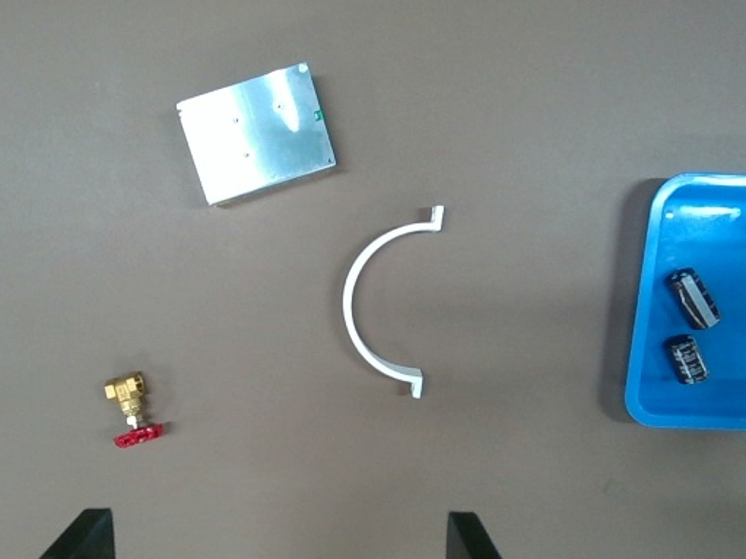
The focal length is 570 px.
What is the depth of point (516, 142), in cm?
57.8
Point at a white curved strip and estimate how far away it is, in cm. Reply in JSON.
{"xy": [409, 374], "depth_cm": 59.6}
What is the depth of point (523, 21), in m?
0.559
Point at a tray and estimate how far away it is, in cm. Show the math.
Position in the image: (711, 221)
Edge pixels: (701, 174), (701, 426)
Size in pixels = 426 - 174 = 252 px
True size ≈ 26.2 cm
Distance = focal length · true size / size in pixels = 570 · 26.2 / 252 = 59.3 cm
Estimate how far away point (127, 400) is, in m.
0.599
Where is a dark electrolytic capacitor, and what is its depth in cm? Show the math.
Position in the image: (695, 301)
Edge pixels: (678, 271), (709, 326)
Size in pixels = √((709 - 678)² + (326 - 271)²) = 63 px
True size ≈ 6.5 cm
Distance = focal length · true size / size in pixels = 570 · 6.5 / 63 = 58.8 cm
